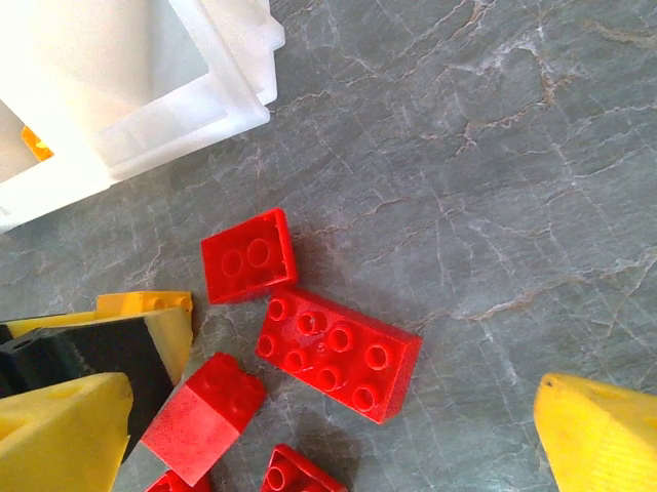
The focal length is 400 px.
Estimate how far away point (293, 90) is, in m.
0.207
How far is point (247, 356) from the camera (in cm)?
20.1
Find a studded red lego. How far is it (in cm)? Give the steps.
Pixel: (210, 410)
Edges: (165, 463), (243, 373)
Span in pixels = √((243 - 165)² + (463 - 373)²) = 119 px
Actual span ≈ 5.1 cm
Distance from the camera = focal length × actual span / span in pixels = 400 × 5.1 / 119 = 17.1 cm
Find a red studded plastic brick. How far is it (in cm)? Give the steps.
Pixel: (354, 358)
Edges: (263, 325), (408, 383)
Span in pixels = √((408 - 263)² + (383 - 325)²) = 156 px
Actual span ≈ 6.4 cm
Distance from the camera = focal length × actual span / span in pixels = 400 × 6.4 / 156 = 16.4 cm
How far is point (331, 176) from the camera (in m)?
0.189
